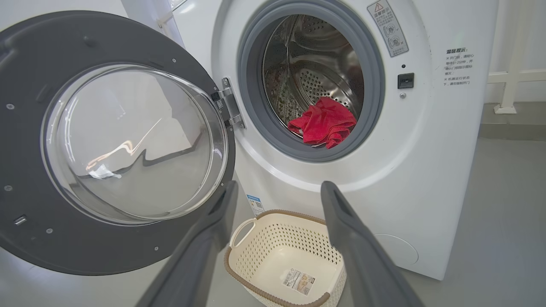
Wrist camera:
| camera range to the surface at (431, 109) | 27.2cm |
| 3D dist the surface at (87, 76) to the drum near (315, 55) | 54.7cm |
| the drum near (315, 55) depth (from camera) | 61.5cm |
